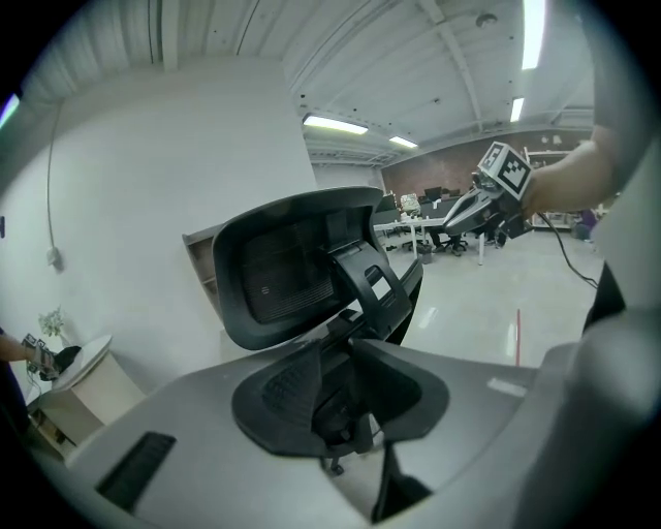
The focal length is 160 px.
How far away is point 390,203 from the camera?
2.855m

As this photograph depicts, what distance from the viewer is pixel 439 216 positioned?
216.9cm

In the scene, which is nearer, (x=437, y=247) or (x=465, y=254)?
(x=465, y=254)

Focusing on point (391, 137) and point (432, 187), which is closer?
point (391, 137)

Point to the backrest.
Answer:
[295,270]

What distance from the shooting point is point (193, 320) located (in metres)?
0.764

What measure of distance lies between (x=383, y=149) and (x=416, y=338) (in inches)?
202.95

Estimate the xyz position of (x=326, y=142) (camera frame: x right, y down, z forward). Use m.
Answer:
(-0.124, -2.743, 2.946)

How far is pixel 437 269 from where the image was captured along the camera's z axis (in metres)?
2.323

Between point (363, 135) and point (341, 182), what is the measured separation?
1.721 m

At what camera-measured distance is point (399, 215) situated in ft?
9.048

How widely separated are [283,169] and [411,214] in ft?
8.075

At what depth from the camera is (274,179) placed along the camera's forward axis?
100.8 centimetres

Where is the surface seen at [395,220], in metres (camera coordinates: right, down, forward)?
(1.222, -0.867, 2.863)

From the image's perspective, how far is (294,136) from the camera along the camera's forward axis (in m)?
1.032

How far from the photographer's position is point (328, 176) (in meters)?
4.498

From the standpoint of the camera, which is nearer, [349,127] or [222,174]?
[222,174]

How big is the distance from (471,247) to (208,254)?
406.4 centimetres
